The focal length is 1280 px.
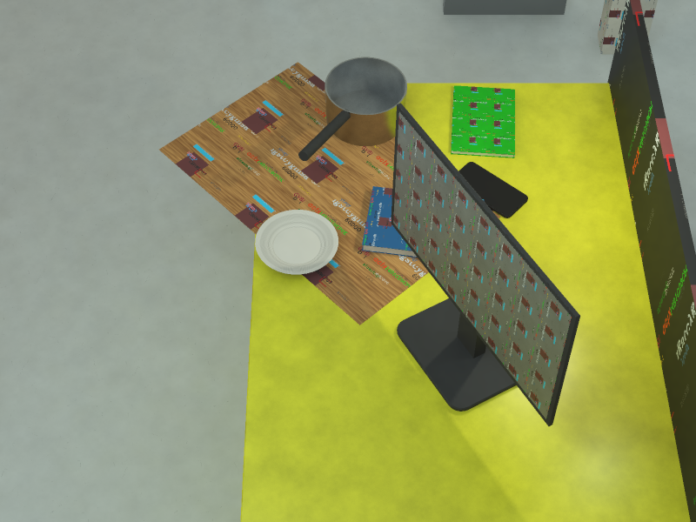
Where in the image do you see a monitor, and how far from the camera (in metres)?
[478, 286], 2.153 metres

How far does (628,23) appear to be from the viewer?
2.59 m

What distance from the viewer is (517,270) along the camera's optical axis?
1.99 m

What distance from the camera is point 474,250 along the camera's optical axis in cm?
210.5

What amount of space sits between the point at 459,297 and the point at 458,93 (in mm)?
657

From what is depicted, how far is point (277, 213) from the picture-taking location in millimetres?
2524

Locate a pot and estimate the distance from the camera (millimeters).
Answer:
(363, 97), 2742 millimeters

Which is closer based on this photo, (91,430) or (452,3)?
(91,430)

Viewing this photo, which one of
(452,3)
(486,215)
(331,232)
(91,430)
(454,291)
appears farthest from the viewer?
(452,3)

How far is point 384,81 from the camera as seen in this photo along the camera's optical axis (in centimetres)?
272.1

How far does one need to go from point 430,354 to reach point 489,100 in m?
0.67

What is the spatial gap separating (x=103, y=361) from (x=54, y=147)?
0.73 m

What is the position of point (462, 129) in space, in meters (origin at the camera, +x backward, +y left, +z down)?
(-2.679, -0.239, -0.276)

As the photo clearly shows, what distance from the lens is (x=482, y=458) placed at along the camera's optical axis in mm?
2210

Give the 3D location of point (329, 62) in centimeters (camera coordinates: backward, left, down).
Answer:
(-372.5, 5.4, -57.9)

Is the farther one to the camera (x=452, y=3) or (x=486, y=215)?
(x=452, y=3)

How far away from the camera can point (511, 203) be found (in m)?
2.56

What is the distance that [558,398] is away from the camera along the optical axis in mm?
2061

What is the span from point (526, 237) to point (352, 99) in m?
0.51
